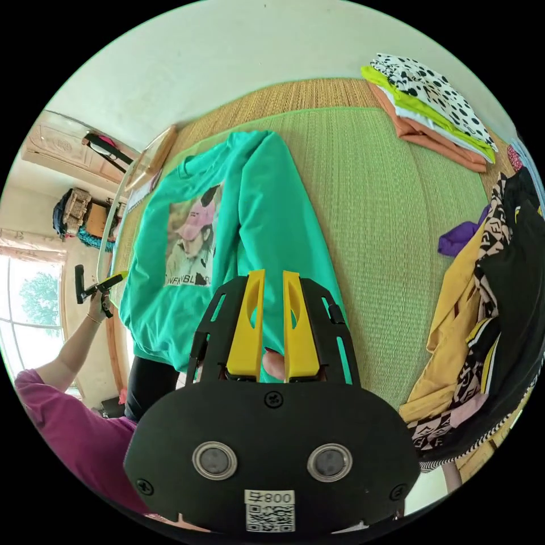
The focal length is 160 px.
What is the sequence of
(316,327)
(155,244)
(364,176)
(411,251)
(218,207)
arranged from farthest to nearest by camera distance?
(155,244) > (218,207) > (364,176) > (411,251) > (316,327)

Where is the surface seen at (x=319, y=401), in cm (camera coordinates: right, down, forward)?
(1.6, 4.3, 4.3)

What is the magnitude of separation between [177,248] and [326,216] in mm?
376

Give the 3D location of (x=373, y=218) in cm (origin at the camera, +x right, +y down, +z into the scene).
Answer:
(16.6, -9.5, 22.0)

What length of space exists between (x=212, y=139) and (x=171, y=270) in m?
0.463

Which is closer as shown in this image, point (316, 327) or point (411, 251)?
point (316, 327)

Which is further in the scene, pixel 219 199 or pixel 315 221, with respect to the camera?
pixel 219 199

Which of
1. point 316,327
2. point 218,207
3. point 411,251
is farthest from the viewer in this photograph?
point 218,207

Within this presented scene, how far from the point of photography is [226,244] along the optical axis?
0.300m

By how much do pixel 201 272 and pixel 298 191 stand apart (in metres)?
0.264

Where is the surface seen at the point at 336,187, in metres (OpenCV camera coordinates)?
(0.117, -0.161, 0.249)

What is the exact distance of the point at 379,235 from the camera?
0.214 meters

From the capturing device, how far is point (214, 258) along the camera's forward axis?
313 mm

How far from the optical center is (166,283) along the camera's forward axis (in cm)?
38.7

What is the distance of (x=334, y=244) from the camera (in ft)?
0.795

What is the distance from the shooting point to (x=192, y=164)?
1.369ft

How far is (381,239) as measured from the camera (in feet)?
0.699

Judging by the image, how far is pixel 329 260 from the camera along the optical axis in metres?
0.235

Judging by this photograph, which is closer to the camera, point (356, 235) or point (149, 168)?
point (356, 235)

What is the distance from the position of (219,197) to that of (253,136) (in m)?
0.177

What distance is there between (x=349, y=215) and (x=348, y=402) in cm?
26.4

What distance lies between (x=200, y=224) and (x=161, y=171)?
500 millimetres

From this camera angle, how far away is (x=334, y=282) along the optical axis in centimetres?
22.8
